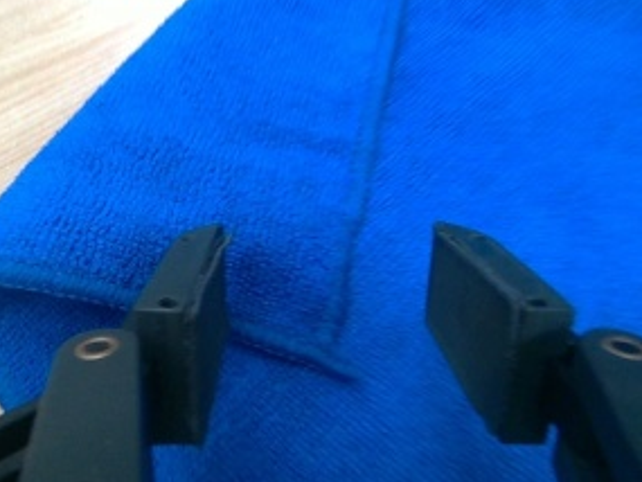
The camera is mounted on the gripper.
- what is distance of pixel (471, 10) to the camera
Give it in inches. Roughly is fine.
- Pixel (471, 10) sits about 7 in away.
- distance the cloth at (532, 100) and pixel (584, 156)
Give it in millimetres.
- approx 24 mm
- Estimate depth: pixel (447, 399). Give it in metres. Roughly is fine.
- It's about 0.10 m away.
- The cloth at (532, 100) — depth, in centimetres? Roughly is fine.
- 16 cm, roughly.
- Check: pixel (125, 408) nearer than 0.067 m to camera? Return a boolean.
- True
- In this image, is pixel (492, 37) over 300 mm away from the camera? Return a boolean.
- False
